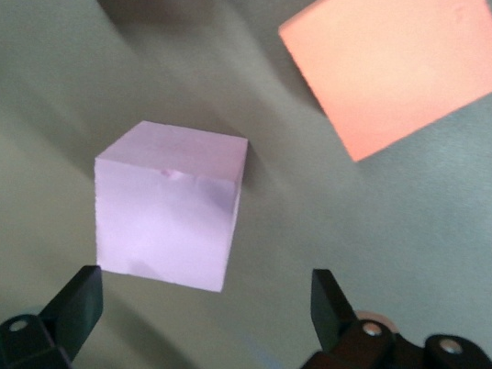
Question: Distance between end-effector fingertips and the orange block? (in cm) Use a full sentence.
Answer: Measured from the fingertips, the orange block is 12.8 centimeters away.

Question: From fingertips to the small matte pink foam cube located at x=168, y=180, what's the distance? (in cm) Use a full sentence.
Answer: The separation between the fingertips and the small matte pink foam cube located at x=168, y=180 measures 5.5 centimeters.

